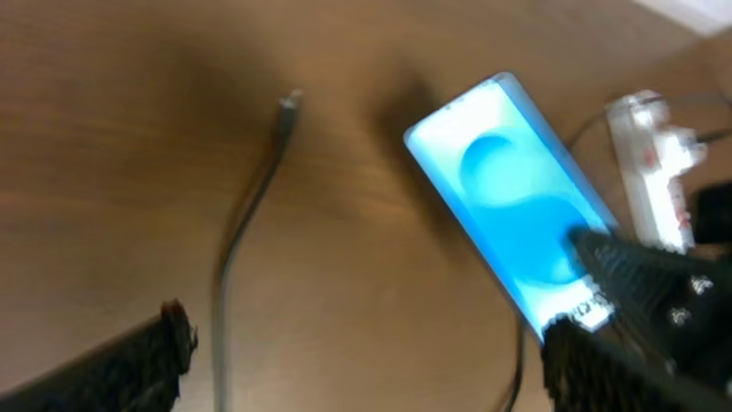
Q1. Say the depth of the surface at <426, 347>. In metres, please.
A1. 0.278 m

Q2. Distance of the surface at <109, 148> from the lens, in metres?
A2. 0.206 m

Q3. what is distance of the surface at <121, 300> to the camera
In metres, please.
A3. 0.196 m

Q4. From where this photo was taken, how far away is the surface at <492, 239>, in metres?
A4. 0.214 m

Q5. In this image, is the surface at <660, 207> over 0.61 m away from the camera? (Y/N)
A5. N

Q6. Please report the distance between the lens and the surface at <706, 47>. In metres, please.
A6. 0.651 m

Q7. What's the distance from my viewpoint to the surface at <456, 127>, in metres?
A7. 0.221 m

